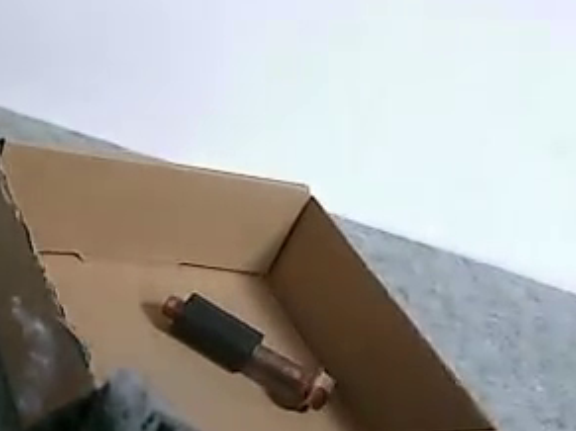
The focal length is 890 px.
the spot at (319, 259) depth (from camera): 40.2 centimeters
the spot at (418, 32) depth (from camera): 48.8 centimeters
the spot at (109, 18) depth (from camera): 44.3 centimeters
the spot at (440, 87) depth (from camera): 50.9 centimeters
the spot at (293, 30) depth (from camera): 47.1 centimeters
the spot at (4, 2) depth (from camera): 42.7 centimeters
